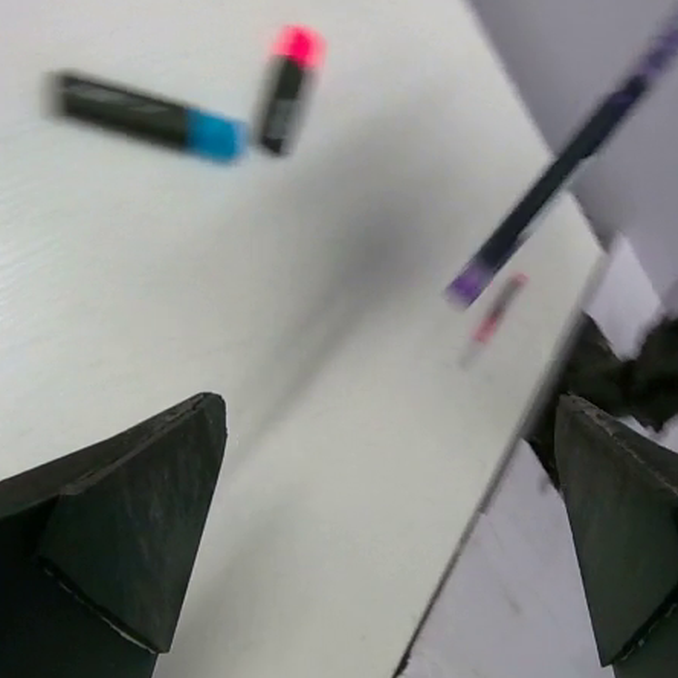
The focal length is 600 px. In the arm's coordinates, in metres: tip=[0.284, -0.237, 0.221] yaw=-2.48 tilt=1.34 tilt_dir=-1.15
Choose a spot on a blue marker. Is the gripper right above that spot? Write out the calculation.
Blue marker: pixel (167, 122)
Where the gripper would land: (95, 481)
Offset right in the image: about -0.003 m
Offset up in the image: about 0.201 m
Image right, in the arm's axes = (cos(yaw), sin(yaw)) = (cos(-2.48), sin(-2.48)) = (-0.789, -0.614)
Image up, in the arm's axes = (-sin(yaw), cos(yaw)) = (0.614, -0.789)
Move = offset right * image right + offset up * image up = -0.003 * (-0.789, -0.614) + 0.201 * (0.614, -0.789) = (0.126, -0.157) m
Target = tip + move = (0.284, -0.237) + (0.126, -0.157) = (0.410, -0.394) m
Length of the move = sqrt(0.126^2 + (-0.157)^2) = 0.201 m
Lined up (within 0.02 m)? 0.201 >= 0.02, so no
